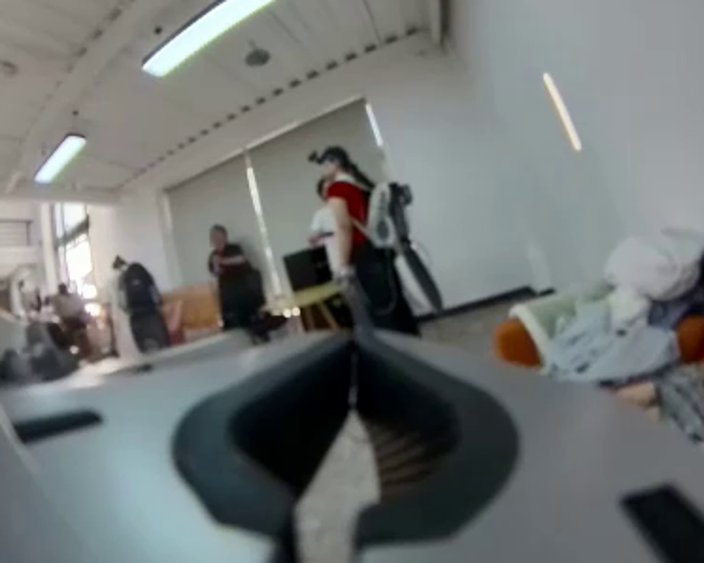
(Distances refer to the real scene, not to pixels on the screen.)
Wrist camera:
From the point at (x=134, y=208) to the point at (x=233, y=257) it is 2.1m.
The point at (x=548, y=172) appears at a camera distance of 1.4m.
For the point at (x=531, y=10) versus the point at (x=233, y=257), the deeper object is the point at (x=233, y=257).
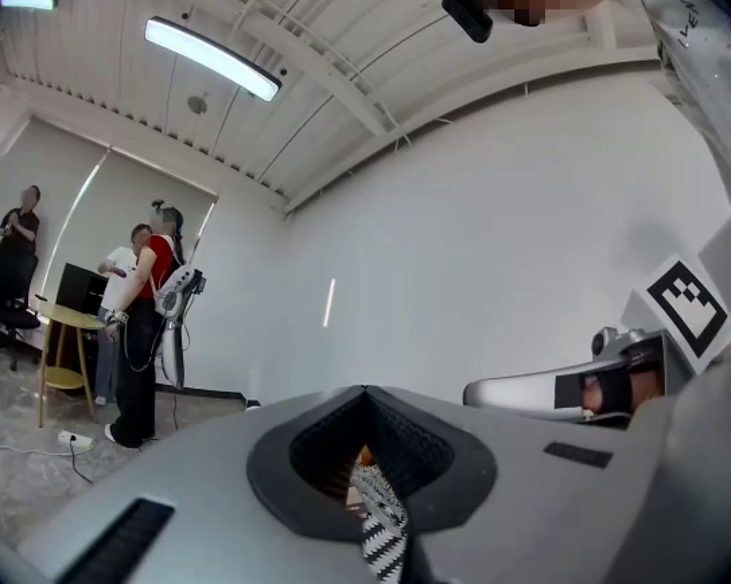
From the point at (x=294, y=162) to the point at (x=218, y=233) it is 1.2m.
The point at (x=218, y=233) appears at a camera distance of 2.1m.
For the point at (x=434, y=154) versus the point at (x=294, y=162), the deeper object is the point at (x=294, y=162).
